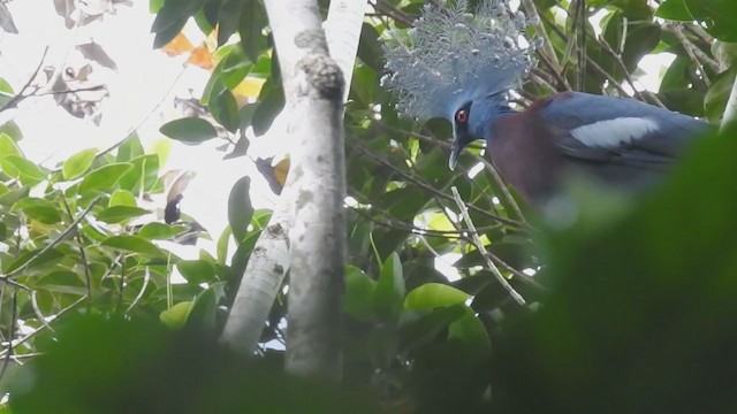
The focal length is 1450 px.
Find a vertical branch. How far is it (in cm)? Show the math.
Pixel: (484, 248)
Opposite edges: (450, 188), (519, 305)
Span in pixels = sqrt((519 - 450)^2 + (305 - 188)^2) = 136 px
True span: about 18.6 cm
Depth = focal length * true span / span in pixels = 1450 * 18.6 / 136 = 198.3 cm
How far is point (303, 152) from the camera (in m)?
1.433
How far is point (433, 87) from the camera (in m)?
2.347
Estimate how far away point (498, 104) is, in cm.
246.3
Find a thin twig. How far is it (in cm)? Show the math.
Pixel: (430, 188)
Opposite edges: (347, 137), (522, 227)
Span in pixels = sqrt((522 - 347)^2 + (227 - 137)^2) = 197 px
True span: about 28.6 cm
Depth = focal length * true span / span in pixels = 1450 * 28.6 / 197 = 210.5 cm
